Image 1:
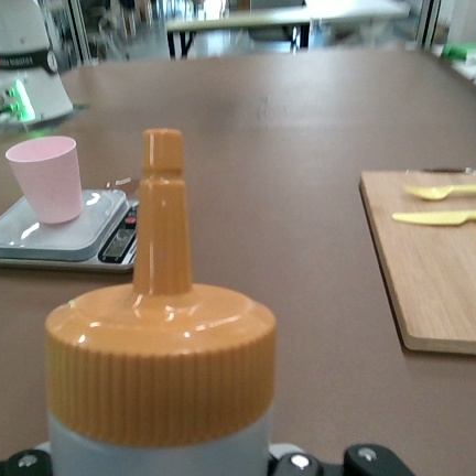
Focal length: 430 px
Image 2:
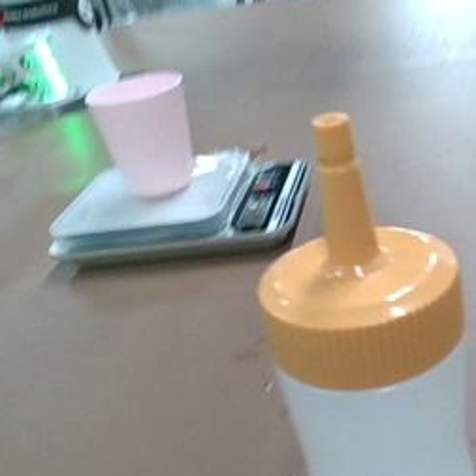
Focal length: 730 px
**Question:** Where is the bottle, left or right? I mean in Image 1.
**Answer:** left

